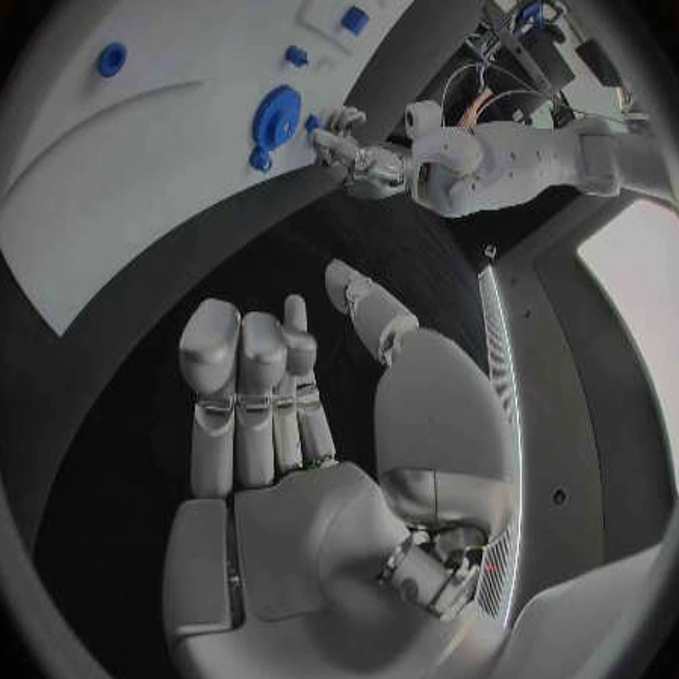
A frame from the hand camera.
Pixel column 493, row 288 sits 217 cm from the camera.
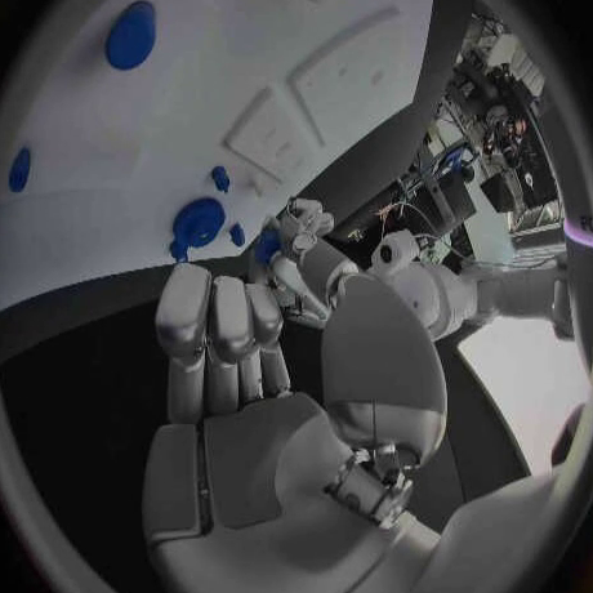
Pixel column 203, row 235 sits 18 cm from the camera.
